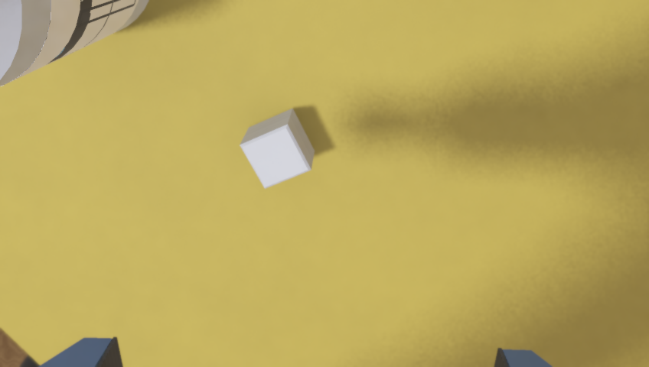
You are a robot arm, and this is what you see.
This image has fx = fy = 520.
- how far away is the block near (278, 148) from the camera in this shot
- 0.230 m
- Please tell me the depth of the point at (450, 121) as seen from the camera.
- 0.246 m
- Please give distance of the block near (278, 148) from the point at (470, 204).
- 0.104 m
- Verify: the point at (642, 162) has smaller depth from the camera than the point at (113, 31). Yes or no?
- no
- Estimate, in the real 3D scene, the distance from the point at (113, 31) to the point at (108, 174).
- 0.082 m
